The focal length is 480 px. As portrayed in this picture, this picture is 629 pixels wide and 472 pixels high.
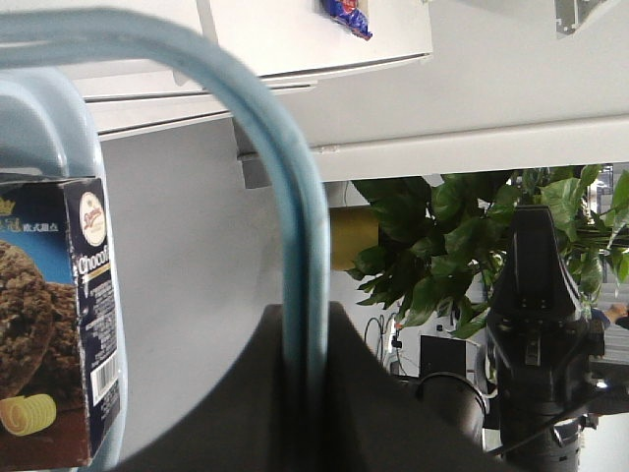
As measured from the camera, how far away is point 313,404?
0.091 metres

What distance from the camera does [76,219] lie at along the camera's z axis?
0.690ft

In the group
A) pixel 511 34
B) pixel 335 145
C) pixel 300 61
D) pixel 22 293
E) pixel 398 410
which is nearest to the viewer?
pixel 398 410

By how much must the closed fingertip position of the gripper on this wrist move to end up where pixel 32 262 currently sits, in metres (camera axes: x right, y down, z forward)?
(-0.116, -0.010, 0.087)

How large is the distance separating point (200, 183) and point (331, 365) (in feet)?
4.786

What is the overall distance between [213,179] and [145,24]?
4.926 ft

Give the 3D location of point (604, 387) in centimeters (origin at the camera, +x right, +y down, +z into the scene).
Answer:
(19.1, 10.9, 30.6)

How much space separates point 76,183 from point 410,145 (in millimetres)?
1224

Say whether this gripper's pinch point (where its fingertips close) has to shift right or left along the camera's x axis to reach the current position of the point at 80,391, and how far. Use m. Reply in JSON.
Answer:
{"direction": "left", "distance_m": 0.091}

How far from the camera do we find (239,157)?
5.575 ft

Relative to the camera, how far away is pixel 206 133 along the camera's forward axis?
1528mm

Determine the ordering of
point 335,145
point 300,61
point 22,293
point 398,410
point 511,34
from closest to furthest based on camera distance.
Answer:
point 398,410 → point 22,293 → point 300,61 → point 511,34 → point 335,145

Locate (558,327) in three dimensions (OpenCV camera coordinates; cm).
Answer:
(17.0, 7.4, 32.3)

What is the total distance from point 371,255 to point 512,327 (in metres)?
1.484

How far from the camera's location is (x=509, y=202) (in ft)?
5.064

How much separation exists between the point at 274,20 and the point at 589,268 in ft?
4.681

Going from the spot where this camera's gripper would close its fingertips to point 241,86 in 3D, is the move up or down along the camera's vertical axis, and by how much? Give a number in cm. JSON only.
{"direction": "up", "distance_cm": 5.4}

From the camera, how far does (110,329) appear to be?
0.738 ft

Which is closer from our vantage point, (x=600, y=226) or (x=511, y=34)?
(x=511, y=34)

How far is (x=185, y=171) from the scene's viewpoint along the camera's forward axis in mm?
1443

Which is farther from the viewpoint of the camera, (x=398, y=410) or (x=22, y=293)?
(x=22, y=293)

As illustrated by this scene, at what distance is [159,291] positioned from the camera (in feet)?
4.450

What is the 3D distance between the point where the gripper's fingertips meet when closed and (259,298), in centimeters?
174.6

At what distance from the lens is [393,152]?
1386 millimetres

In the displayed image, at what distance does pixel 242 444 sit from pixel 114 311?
189 mm

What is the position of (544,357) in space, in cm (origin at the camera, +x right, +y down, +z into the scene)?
(15.5, 9.1, 31.2)

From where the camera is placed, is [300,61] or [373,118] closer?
[300,61]
